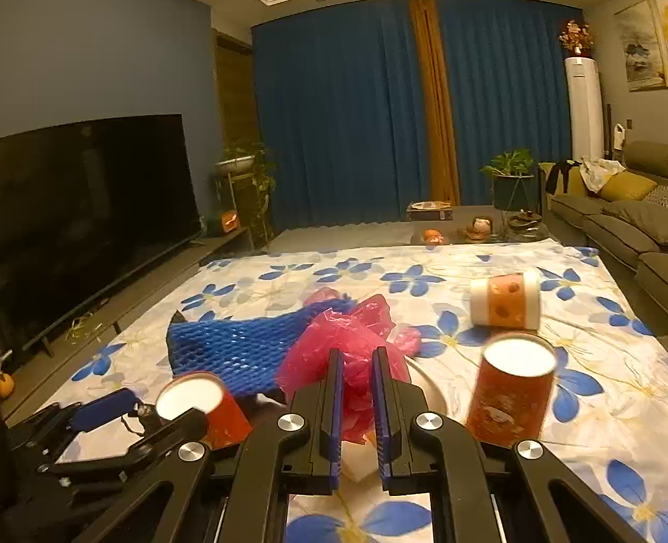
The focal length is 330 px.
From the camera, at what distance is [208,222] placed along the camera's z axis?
6.944ft

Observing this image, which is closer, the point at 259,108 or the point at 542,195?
the point at 542,195

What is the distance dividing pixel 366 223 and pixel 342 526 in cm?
331.1

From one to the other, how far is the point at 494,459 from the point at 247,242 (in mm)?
2325

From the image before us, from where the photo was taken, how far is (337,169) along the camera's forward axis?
3.254 metres

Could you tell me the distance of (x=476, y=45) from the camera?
2.421 m

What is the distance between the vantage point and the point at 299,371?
0.462ft

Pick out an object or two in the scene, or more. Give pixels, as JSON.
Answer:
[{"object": "pink plastic bag", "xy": [346, 352]}, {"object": "flowered sheet", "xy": [639, 442]}]

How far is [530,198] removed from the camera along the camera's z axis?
115.9cm

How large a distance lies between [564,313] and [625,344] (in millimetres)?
97

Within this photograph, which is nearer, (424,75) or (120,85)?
(120,85)

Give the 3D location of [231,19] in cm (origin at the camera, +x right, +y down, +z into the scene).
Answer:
(-108.7, -255.5, 247.1)

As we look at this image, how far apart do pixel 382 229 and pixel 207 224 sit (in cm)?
164.3

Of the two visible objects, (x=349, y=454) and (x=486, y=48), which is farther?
(x=486, y=48)

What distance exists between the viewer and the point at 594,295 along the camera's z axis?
354 mm

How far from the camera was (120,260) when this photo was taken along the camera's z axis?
142.6cm

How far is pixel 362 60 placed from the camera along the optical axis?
108.70 inches

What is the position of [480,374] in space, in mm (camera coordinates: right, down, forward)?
(94, 66, 189)
